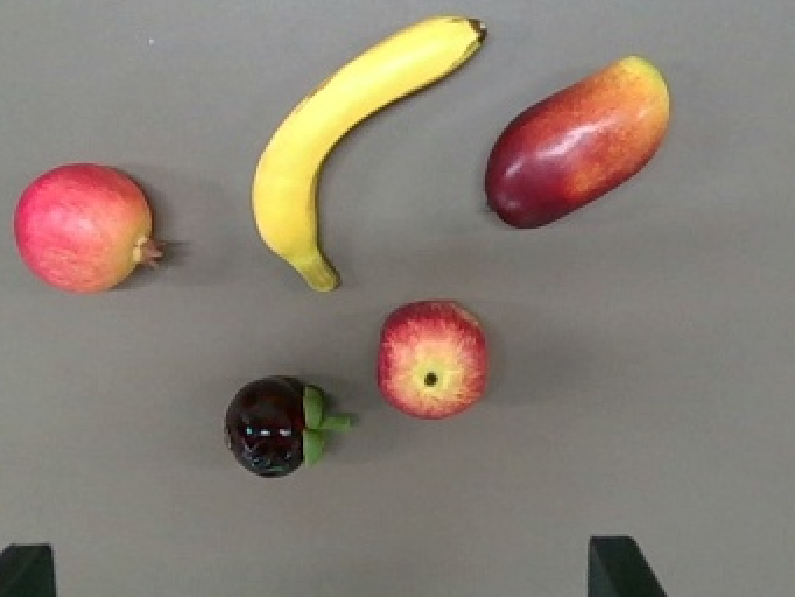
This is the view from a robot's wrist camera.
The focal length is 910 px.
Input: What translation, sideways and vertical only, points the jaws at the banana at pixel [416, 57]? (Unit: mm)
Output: 28 mm right, 124 mm up.
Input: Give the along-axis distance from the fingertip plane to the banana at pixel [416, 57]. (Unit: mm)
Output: 371 mm.
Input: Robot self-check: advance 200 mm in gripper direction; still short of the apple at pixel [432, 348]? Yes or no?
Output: Yes.
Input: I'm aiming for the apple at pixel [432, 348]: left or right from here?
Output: Right.
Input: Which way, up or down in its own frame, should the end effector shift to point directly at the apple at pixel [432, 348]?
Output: Down.
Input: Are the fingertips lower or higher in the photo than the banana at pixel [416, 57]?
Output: Lower.
